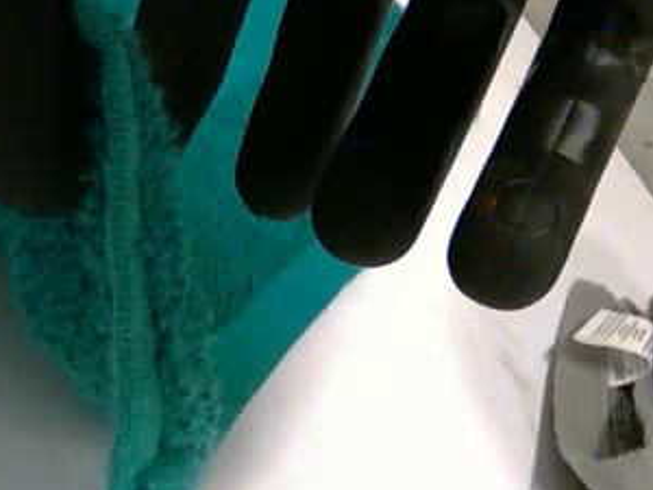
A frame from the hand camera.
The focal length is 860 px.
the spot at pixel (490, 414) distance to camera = 29 centimeters
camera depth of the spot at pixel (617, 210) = 56 centimeters
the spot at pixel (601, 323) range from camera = 35 centimeters
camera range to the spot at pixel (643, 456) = 25 centimeters
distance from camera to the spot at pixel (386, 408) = 25 centimeters
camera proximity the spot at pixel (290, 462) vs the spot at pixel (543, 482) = The spot at pixel (290, 462)
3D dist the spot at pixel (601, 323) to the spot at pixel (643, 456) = 10 centimeters
